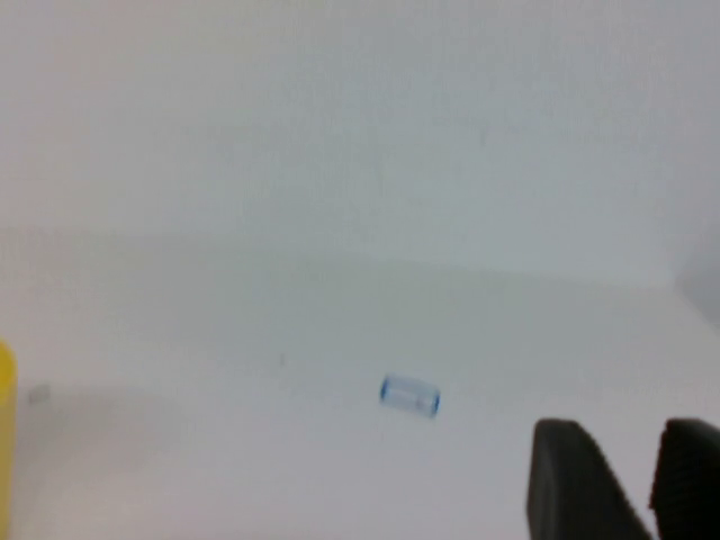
pixel (172, 368) depth (mm):
435
pixel (700, 140) camera depth (mm):
615
pixel (245, 473) distance from pixel (266, 458) (mm):
15
deeper object, pixel (266, 458) vs pixel (551, 107):
pixel (551, 107)
pixel (458, 84) depth (mm):
565
lens-to-pixel (243, 347) distance (mm):
462
